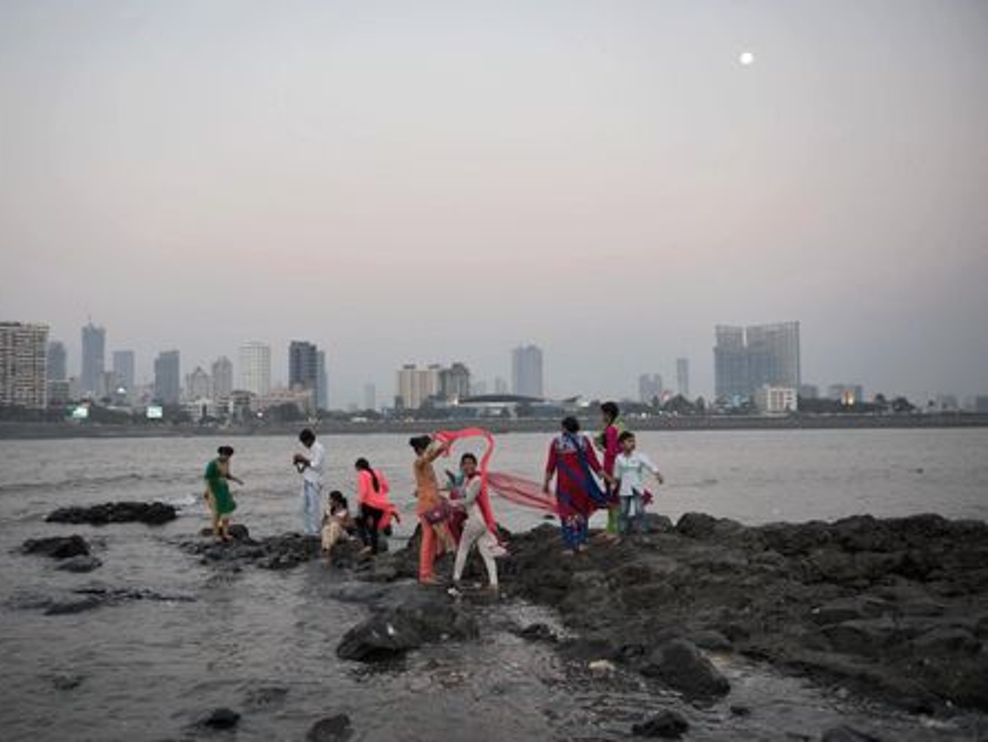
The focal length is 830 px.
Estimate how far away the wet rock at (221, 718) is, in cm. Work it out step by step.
Edges: (202, 720), (240, 720)
Real size ≈ 37.1 cm
Size in the image = 240 − 202 = 38 px
Distance from the camera = focal length × real size / size in the image = 830 × 37.1 / 38 = 810.3 cm
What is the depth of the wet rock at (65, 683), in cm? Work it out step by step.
Edges: (49, 680), (85, 680)
Real size ≈ 41.9 cm
Size in the image = 85 − 49 = 36 px
Distance from the camera = focal length × real size / size in the image = 830 × 41.9 / 36 = 966.0 cm
